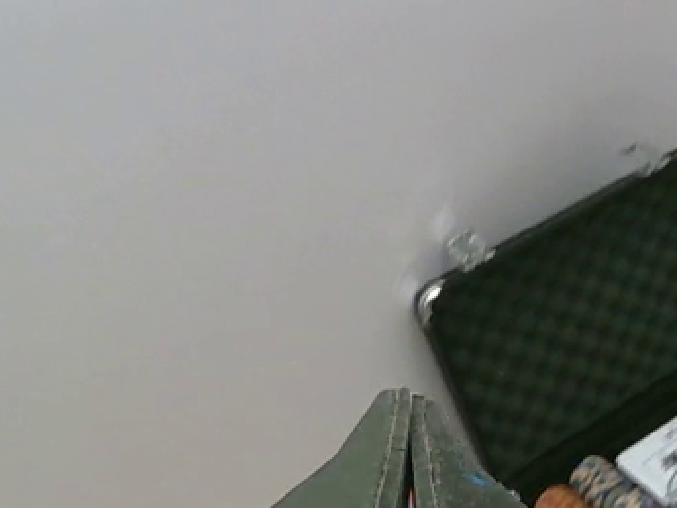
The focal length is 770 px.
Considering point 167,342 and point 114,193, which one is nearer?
point 114,193

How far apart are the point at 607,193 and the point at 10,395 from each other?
0.477 m

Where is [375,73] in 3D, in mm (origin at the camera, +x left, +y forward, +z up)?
(-28, 558, 127)

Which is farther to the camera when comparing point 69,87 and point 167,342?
point 167,342

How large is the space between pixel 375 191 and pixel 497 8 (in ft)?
0.564

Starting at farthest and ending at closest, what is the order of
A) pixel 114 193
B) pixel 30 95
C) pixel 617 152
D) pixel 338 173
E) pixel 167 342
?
pixel 617 152, pixel 338 173, pixel 167 342, pixel 114 193, pixel 30 95

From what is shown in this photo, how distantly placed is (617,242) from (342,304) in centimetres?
25.3

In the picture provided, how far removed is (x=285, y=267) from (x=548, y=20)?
29.7 cm

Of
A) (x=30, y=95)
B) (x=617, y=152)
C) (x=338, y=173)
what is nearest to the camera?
(x=30, y=95)

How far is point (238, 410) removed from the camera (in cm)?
55.3

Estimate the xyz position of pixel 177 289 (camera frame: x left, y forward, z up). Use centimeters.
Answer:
(10.4, 51.4, -2.4)

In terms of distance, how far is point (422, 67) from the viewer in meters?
0.577

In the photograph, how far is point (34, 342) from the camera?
0.474 metres

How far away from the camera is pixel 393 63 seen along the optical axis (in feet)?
1.850

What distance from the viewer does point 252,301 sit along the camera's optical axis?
54.3cm

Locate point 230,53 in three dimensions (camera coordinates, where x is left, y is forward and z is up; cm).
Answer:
(6.6, 50.5, 12.5)

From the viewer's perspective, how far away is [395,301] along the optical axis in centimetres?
60.7

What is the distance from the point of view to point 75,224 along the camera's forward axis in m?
0.475

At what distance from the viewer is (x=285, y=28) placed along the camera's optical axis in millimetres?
518

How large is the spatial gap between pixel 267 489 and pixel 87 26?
0.339 meters

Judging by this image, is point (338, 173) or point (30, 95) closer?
point (30, 95)

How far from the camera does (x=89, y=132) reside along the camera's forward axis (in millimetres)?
470

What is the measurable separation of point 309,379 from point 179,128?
20.5 cm
